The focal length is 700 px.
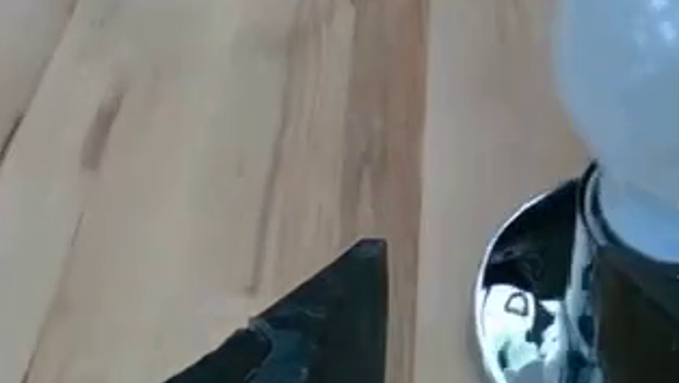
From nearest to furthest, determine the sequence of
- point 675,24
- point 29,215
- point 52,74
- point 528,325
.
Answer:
point 675,24 < point 528,325 < point 29,215 < point 52,74

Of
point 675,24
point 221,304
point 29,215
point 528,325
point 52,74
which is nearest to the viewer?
point 675,24

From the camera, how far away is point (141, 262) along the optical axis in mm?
269

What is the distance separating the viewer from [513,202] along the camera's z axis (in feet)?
0.822

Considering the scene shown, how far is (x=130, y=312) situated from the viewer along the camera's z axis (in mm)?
259

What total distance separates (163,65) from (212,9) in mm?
38

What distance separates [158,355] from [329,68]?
134mm

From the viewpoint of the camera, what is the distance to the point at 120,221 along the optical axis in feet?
0.925

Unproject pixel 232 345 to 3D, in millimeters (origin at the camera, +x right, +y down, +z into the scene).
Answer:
(-11, 15, 74)

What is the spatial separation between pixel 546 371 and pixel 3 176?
23.1 centimetres

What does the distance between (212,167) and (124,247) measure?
0.044 meters

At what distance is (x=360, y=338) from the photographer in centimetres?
8.7

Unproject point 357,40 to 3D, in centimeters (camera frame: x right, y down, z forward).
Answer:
(0.9, -6.7, 31.0)

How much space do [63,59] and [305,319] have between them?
29.8 cm

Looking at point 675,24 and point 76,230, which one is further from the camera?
point 76,230

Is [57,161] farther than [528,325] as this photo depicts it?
Yes

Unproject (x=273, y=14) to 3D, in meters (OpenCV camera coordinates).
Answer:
(-0.030, -0.083, 0.329)

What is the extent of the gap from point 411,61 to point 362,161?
0.054 metres

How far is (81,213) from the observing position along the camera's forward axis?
288mm

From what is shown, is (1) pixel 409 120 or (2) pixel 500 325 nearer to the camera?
(2) pixel 500 325

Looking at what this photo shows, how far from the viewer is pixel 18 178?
0.304 m

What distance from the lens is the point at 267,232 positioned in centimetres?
26.5

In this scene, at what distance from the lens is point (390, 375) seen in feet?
0.742
